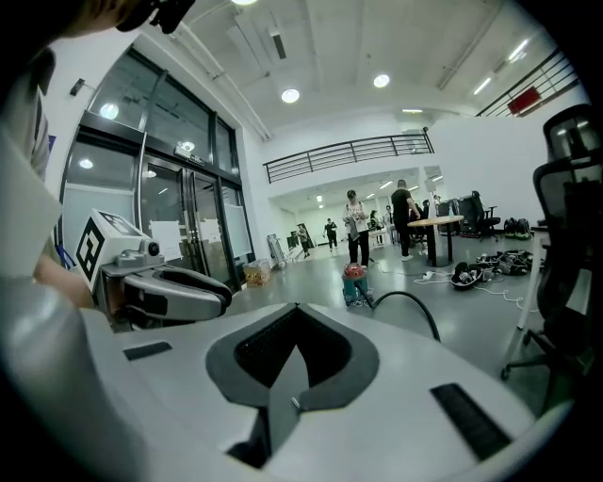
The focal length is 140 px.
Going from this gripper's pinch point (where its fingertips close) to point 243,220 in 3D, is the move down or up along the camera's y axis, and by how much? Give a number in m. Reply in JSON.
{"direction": "up", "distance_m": 0.454}

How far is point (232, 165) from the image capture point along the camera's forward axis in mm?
3810

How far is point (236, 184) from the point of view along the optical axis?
142.25 inches

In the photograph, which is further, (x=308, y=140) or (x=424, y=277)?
(x=308, y=140)

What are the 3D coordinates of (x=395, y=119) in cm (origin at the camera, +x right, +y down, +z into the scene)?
(389.3, -459.6, 401.5)

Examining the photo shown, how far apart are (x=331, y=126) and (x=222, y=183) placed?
4350 mm

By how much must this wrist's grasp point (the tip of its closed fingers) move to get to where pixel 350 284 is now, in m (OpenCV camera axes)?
(0.686, 0.569, 1.561)

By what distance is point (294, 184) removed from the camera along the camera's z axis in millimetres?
4821

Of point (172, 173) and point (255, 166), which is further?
point (255, 166)

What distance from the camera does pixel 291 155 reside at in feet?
15.728

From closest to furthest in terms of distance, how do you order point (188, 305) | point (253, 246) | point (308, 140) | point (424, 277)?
point (188, 305)
point (424, 277)
point (253, 246)
point (308, 140)

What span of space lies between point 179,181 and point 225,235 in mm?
1404

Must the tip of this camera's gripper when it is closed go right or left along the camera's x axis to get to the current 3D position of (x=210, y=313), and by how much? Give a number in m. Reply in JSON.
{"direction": "left", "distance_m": 0.077}

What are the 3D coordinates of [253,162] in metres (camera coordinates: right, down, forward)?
(-1.393, -2.378, 4.256)

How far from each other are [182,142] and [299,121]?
4391mm

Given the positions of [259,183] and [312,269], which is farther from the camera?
[259,183]

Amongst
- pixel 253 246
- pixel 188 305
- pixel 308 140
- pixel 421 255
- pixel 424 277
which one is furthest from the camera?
pixel 308 140

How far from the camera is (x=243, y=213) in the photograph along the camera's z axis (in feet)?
12.597

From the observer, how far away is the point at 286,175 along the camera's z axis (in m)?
4.936

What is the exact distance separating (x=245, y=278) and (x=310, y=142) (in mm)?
4963

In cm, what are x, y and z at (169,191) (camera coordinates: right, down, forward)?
(-197.4, -67.6, 171.9)

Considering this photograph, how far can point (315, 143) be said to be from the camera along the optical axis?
4638mm

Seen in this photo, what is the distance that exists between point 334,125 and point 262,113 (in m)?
2.648

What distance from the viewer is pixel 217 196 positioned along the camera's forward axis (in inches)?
111.21

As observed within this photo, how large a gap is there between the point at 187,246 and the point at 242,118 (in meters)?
4.292

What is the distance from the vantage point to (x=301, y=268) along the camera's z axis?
12.959 ft

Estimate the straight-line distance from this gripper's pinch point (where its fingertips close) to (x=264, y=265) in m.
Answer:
3.400
